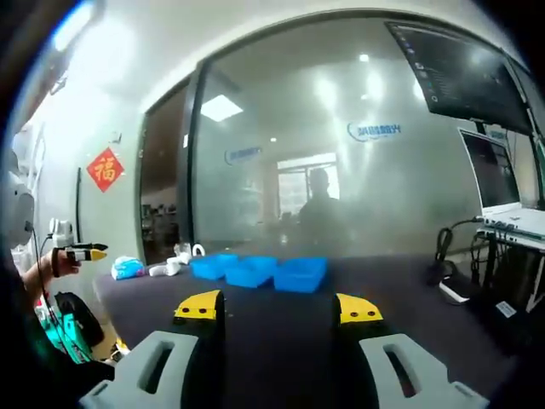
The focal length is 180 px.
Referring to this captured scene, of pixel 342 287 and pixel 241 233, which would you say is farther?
pixel 241 233

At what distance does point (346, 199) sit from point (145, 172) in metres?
1.803

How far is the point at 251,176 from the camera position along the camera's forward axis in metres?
0.868

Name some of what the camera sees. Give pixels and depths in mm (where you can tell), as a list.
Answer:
- small box (460, 290)
- table (272, 349): 216 mm

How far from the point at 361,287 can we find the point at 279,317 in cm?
22.7

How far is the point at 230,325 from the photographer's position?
0.929ft

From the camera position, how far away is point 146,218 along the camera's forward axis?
4.601 feet

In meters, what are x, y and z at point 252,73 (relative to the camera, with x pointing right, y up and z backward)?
(-0.184, 0.832, -0.860)

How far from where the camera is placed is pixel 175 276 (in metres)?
0.552

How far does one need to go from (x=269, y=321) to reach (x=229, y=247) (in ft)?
2.248

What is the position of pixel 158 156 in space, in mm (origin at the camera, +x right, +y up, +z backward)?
(-1110, 483, -1290)

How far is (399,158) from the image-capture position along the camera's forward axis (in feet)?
1.988

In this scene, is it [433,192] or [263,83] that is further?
[263,83]

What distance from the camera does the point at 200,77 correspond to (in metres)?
1.020

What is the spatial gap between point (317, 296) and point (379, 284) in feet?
0.566

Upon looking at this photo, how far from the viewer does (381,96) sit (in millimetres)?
611

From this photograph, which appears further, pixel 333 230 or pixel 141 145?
pixel 141 145

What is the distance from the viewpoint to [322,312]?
12.59 inches
